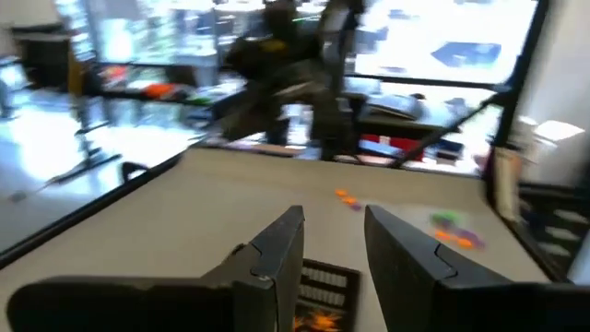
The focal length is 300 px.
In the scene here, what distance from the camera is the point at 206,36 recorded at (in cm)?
332.3

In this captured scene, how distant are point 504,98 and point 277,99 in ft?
1.619

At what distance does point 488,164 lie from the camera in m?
0.653

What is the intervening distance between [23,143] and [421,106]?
4175mm

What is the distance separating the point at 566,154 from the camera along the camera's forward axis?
2533 millimetres

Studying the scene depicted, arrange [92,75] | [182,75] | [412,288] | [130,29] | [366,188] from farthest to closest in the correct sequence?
[130,29] > [182,75] > [92,75] > [366,188] > [412,288]

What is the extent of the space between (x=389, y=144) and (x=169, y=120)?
286.8cm

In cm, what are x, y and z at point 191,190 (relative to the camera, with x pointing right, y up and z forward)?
(-21.9, -4.4, 61.3)

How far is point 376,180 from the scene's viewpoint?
70.0 centimetres

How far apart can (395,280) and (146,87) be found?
246.0 cm

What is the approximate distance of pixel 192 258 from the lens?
42.2cm

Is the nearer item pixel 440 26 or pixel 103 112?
pixel 440 26

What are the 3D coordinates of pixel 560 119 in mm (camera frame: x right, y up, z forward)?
(2365, 446, 2653)

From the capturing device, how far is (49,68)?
206.4 cm

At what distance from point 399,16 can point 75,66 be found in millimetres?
2809

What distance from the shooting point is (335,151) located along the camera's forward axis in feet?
2.457

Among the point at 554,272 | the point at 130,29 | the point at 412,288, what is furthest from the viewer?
the point at 130,29

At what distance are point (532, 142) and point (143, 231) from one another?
3338 millimetres

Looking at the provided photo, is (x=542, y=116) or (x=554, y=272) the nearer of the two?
(x=554, y=272)

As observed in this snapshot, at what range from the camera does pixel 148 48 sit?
3.330 metres

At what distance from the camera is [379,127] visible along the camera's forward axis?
3.399 feet

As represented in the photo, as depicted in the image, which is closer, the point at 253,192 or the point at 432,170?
the point at 253,192

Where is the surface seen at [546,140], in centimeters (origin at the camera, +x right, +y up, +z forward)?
(224.2, 25.7, 266.4)
